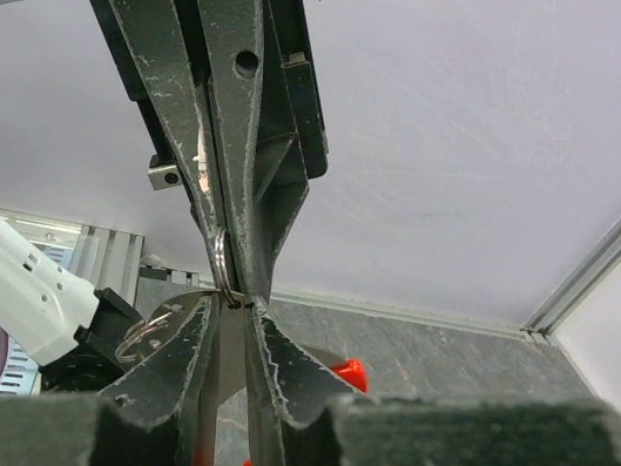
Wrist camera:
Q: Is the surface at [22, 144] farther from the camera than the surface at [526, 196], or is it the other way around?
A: The surface at [526, 196]
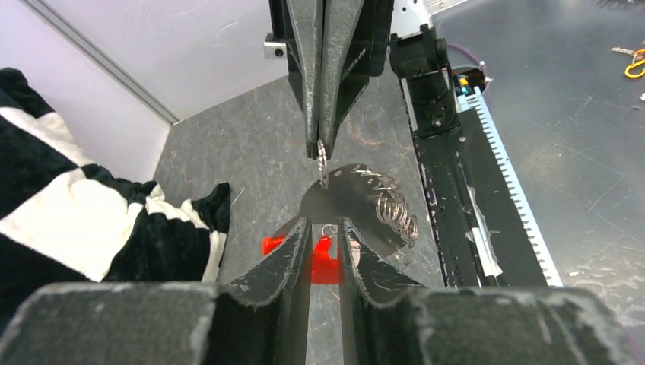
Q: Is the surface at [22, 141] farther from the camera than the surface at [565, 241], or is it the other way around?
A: The surface at [22, 141]
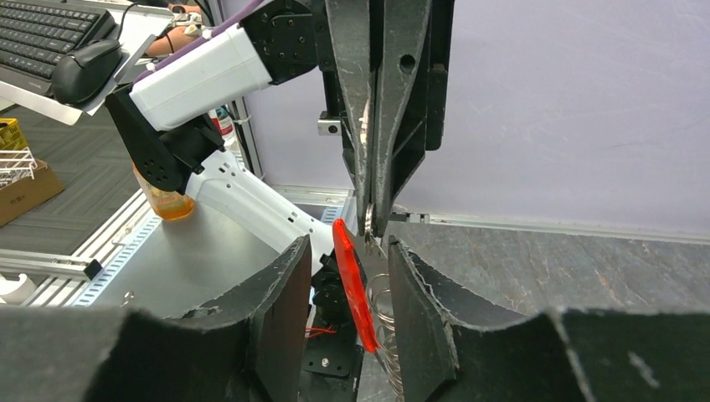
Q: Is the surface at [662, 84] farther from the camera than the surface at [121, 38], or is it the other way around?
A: The surface at [662, 84]
